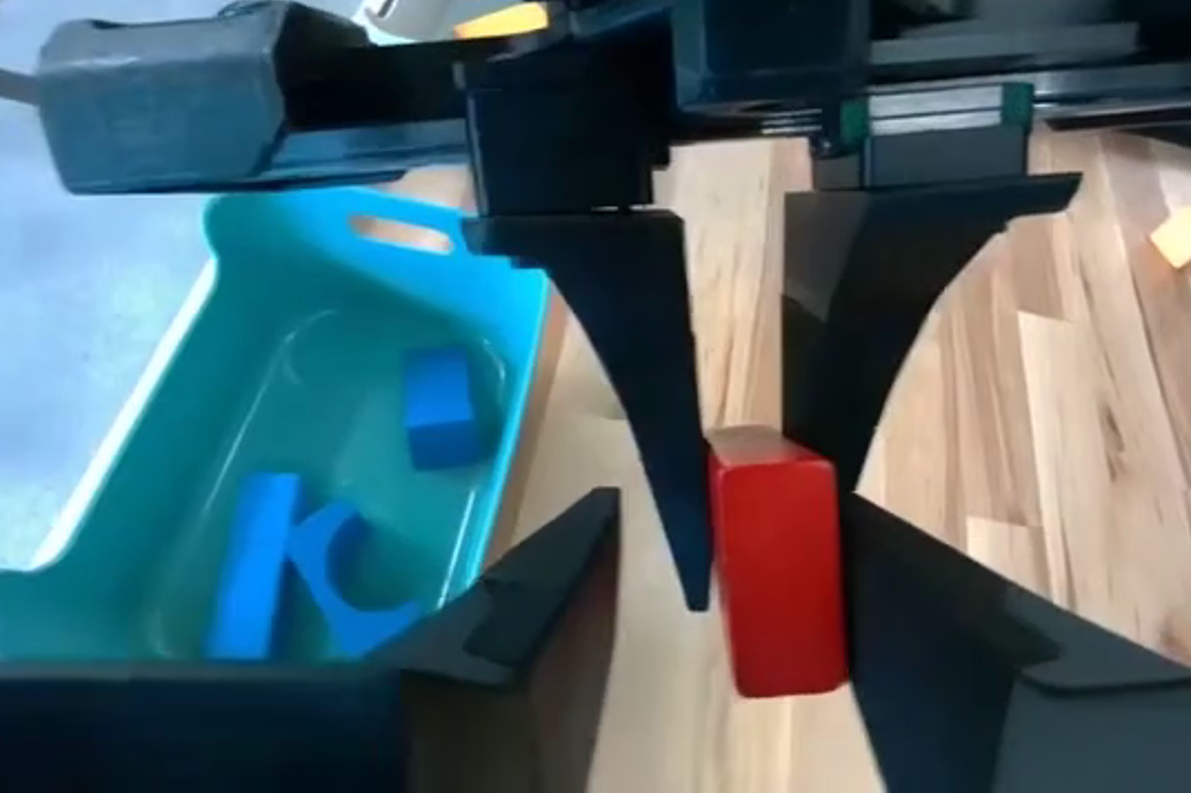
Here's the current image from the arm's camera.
If the robot picked up the teal bin at pixel (269,385), would it need to carry it left or right to reach the red block at pixel (774,480)?
Answer: Right.
From the camera's point of view, does the red block at pixel (774,480) need to move closer or farther to get to the teal bin at pixel (269,385)?
Answer: Farther.
Check this for me: is the blue bar block at pixel (443,418) wider than 1cm? (Y/N)
Answer: Y.
which way does the red block at pixel (774,480) need to move to get to the blue bar block at pixel (443,418)? left or right?
Answer: Left.
In camera depth, does carrying the red block at pixel (774,480) to the blue bar block at pixel (443,418) take it farther from the lens or closer to the lens?
Answer: Farther.
